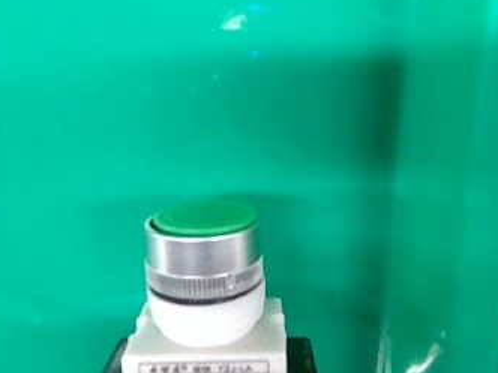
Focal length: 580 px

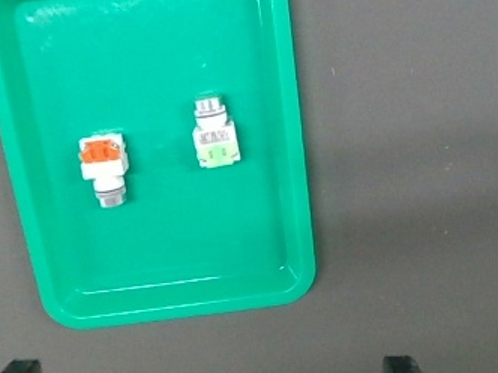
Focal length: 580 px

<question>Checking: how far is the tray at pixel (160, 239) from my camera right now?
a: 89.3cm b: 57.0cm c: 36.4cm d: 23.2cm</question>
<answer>b</answer>
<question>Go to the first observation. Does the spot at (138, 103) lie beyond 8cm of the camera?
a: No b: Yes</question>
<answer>b</answer>
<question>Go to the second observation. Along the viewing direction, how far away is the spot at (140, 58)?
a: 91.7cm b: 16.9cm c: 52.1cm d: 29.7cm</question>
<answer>c</answer>
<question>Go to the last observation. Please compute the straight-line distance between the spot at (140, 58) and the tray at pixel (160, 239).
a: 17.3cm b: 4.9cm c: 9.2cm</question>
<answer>a</answer>
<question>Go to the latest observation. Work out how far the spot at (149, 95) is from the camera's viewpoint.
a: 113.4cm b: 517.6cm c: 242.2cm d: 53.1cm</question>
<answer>d</answer>
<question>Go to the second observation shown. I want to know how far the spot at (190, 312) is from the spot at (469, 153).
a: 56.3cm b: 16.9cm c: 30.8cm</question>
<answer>c</answer>
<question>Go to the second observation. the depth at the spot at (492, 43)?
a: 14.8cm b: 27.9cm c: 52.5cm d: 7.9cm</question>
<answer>c</answer>
